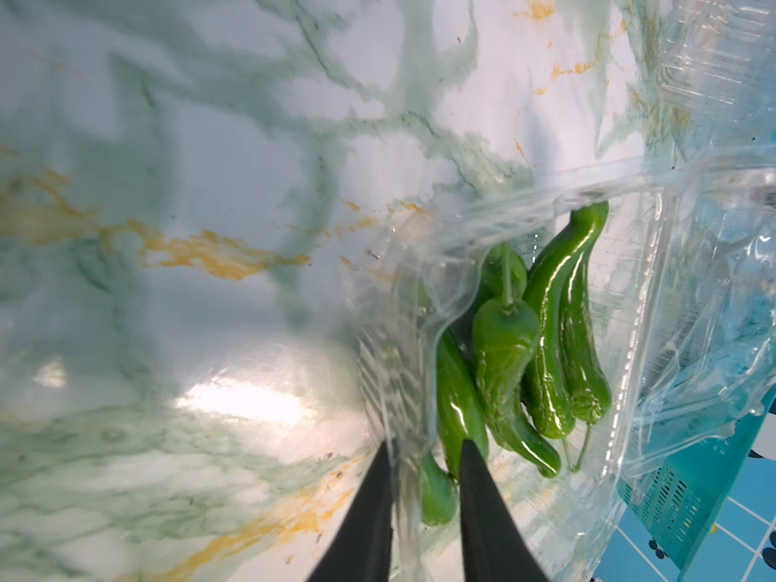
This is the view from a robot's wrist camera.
For the TCP to aim directly at the teal basket seen at <676, 498>, the required in-plane correction is 0.29 m to the right and 0.30 m down.
Along the tool axis, the pepper seen at <462, 425> sits beyond the tool tip by 0.03 m.
Relative to the camera, the teal basket seen at <676, 498> sits at a depth of 0.38 m.
